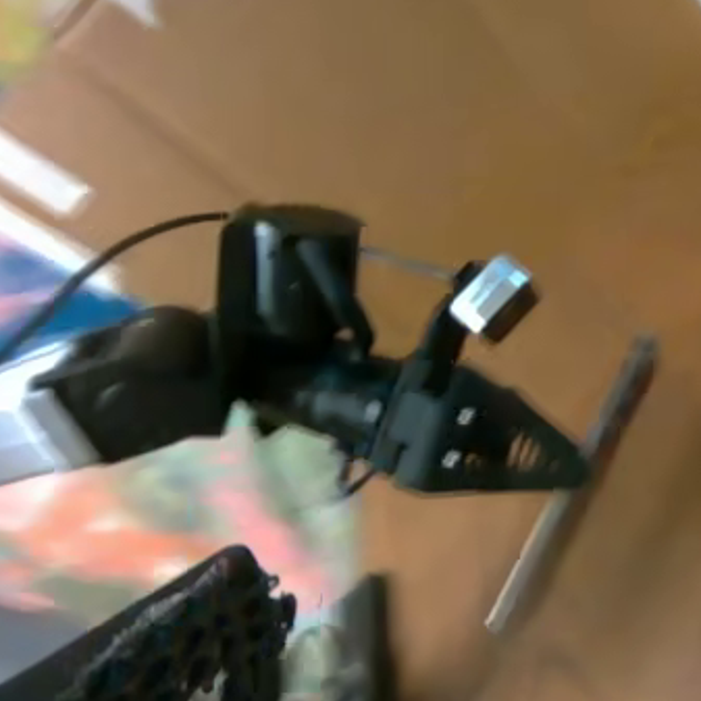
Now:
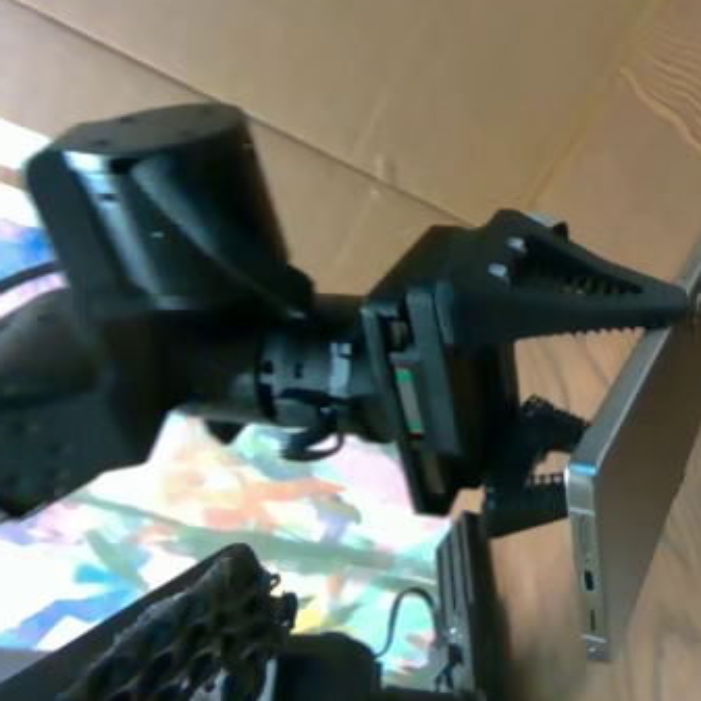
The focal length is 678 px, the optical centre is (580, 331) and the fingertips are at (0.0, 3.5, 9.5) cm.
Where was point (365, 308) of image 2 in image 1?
[405, 366]
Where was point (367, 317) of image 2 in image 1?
[404, 372]
